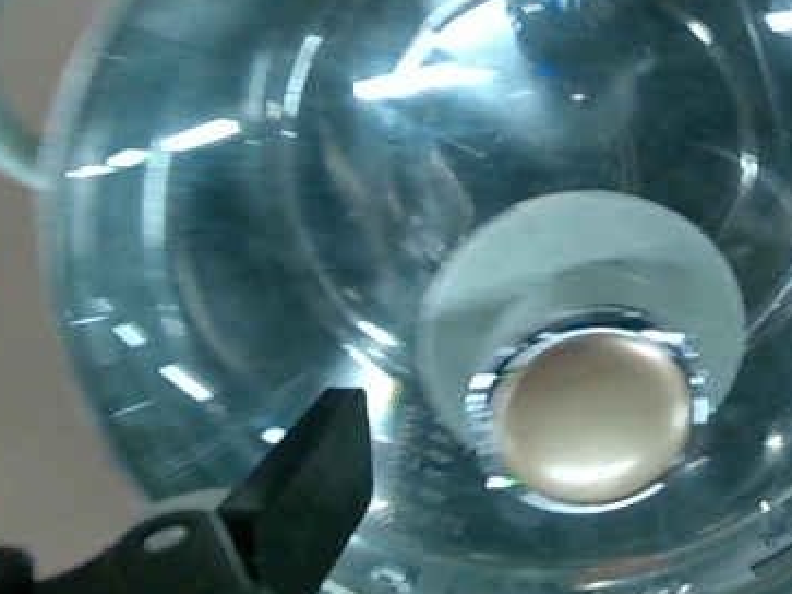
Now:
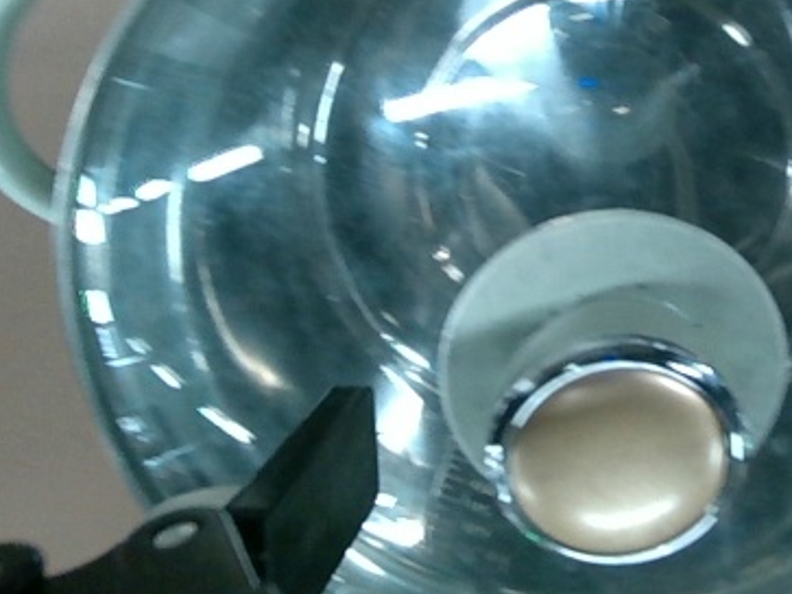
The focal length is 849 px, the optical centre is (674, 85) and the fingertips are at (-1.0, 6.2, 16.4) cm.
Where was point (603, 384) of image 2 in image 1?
[582, 348]
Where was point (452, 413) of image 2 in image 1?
[436, 377]
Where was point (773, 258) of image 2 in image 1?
[725, 242]
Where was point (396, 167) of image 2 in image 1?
[363, 144]
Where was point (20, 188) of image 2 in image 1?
out of view
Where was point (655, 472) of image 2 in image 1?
[626, 429]
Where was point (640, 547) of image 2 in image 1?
[608, 498]
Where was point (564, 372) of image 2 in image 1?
[545, 337]
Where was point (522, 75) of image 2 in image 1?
[484, 61]
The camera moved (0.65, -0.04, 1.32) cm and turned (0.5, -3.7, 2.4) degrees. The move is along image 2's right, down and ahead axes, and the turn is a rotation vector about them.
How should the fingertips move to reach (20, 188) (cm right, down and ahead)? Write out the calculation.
In image 1: out of view, so can't triangulate
Depth ≈ 20.0 cm
Right of the camera ≈ -15.6 cm
Down from the camera ≈ 2.5 cm
Offset = (right, down, depth) - fingertips = (-15.6, 2.5, 20.0) - (-1.0, 6.2, 16.4) = (-14.6, -3.7, 3.6) cm
Between the fingers? no
